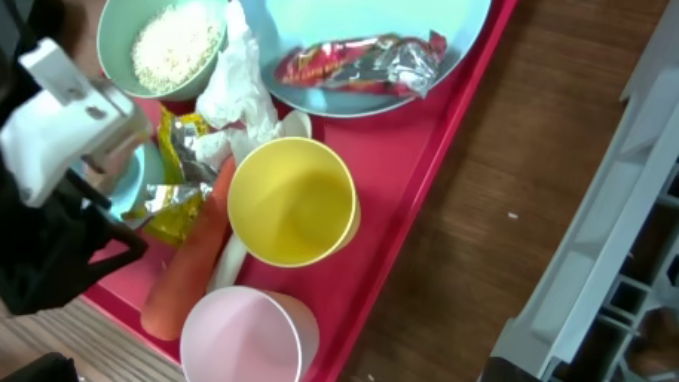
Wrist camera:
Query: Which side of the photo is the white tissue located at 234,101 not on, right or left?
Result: right
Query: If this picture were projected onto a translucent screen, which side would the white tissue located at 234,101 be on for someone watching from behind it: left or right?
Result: right
